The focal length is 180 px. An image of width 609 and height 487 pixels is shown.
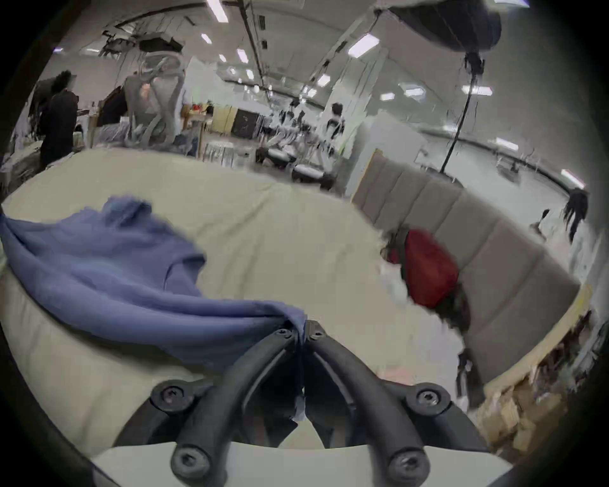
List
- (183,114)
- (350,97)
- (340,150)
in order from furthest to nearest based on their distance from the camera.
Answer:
1. (350,97)
2. (340,150)
3. (183,114)

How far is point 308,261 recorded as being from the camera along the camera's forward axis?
16.12 inches

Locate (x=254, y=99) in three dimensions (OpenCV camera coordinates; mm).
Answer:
(-1877, -5403, 5174)

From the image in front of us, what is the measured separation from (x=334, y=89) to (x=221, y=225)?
6063 mm

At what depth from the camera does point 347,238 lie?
58.8 centimetres

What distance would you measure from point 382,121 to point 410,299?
2966 millimetres

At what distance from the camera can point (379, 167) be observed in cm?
84.6

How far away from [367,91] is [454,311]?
249.92 inches

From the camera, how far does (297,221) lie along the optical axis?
566mm

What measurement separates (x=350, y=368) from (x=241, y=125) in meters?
7.463

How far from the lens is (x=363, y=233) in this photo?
67.4 cm

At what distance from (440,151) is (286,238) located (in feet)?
25.692

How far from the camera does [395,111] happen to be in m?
5.214

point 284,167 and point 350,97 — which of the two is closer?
point 284,167

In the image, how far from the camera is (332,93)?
4203 millimetres

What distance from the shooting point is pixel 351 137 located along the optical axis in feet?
10.003

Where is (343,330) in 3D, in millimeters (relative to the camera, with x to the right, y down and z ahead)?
(65, 145, 277)

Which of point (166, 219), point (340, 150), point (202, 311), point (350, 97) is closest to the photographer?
point (202, 311)

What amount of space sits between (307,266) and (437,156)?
779.4 centimetres

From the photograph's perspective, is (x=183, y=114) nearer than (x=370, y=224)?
No

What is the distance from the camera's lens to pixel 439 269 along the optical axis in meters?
0.380

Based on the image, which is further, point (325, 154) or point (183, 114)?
point (325, 154)

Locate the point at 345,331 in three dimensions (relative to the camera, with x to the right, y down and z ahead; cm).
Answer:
(7.0, 14.8, 27.7)
